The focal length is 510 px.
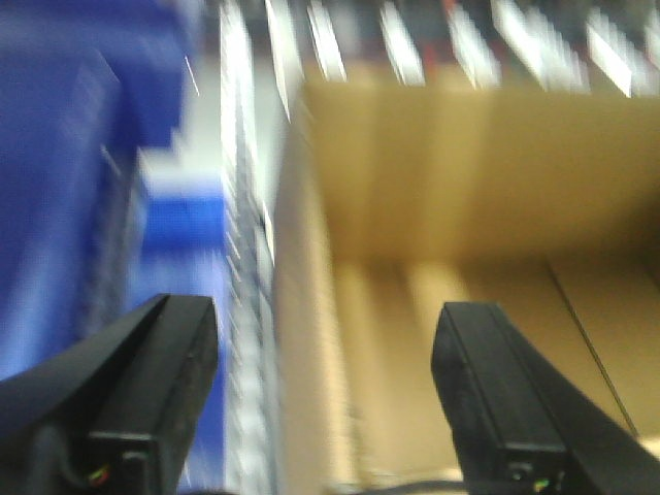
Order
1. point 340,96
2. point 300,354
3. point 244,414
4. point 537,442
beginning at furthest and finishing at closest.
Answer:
point 244,414, point 340,96, point 300,354, point 537,442

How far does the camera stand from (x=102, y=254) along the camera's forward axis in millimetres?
510

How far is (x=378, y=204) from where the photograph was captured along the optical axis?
0.48 meters

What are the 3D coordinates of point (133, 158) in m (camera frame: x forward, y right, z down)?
(0.610, -0.220, -0.078)

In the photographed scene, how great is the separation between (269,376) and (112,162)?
280 millimetres

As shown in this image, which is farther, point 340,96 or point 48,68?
point 48,68

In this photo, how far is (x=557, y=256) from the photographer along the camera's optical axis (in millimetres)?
568

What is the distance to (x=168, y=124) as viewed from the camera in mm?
586

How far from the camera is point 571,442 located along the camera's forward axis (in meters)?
0.07

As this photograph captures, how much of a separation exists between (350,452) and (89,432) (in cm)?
15.3

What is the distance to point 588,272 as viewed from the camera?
1.854 ft

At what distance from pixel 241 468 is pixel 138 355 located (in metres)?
0.39

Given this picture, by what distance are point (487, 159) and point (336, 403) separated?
30.3 centimetres

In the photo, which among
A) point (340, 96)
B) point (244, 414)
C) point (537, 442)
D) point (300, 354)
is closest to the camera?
point (537, 442)

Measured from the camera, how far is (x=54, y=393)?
2.90 inches

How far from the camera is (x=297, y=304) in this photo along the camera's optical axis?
324mm

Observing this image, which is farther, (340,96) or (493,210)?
(493,210)

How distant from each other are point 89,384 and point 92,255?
454 mm

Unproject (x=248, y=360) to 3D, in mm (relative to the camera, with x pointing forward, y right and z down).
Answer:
(518, -72, 139)

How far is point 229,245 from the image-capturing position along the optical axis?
601 mm

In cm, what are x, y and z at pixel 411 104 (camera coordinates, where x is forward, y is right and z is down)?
(39.8, 7.3, -9.3)

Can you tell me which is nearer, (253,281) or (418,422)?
(418,422)
